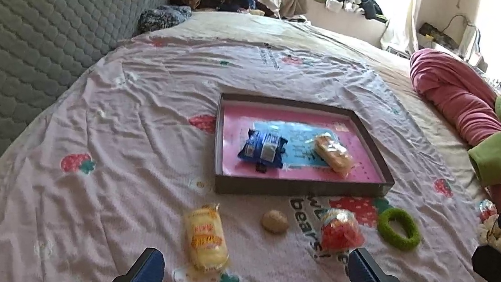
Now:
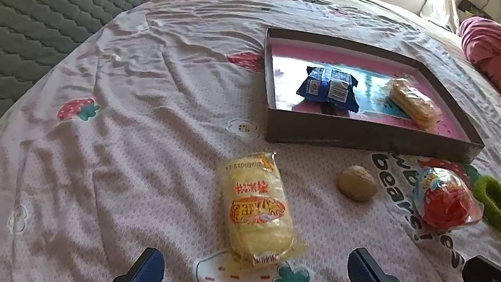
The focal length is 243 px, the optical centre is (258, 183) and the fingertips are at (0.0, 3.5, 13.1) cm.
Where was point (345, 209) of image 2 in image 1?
[265, 239]
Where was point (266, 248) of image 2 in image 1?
[211, 262]
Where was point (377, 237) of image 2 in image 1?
[286, 257]
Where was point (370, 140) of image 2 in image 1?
[291, 189]
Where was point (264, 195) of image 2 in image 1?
[210, 232]
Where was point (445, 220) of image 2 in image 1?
[334, 246]
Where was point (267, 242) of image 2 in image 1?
[212, 259]
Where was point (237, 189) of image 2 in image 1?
[195, 229]
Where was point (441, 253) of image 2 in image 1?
[335, 266]
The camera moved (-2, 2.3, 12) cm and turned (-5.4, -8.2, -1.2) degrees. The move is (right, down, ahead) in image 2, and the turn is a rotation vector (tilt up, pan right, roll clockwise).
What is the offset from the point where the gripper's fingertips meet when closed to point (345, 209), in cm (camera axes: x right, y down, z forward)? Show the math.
In image 1: (265, 239)
Lens distortion: too large to triangulate
Depth by eye ~ 19.1 cm
Right of the camera ~ 7.2 cm
Down from the camera ~ 2.2 cm
Offset = (right, down, depth) - fingertips = (7.2, 2.2, 19.1) - (0.0, 3.5, 13.1) = (7.2, -1.3, 6.0) cm
Between the fingers? no
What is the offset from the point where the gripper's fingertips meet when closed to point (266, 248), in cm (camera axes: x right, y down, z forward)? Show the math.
In image 1: (211, 262)
Lens distortion: too large to triangulate
Depth by eye ~ 13.9 cm
Right of the camera = (x - centre x) * depth / focal length = (266 - 258) * 13.9 / 243 = 0.5 cm
Down from the camera = (y - centre y) * depth / focal length = (248 - 183) * 13.9 / 243 = 3.7 cm
Offset = (right, down, depth) - fingertips = (0.5, 3.7, 13.9) - (0.0, 3.5, 13.1) = (0.5, 0.2, 0.8) cm
Between the fingers? maybe
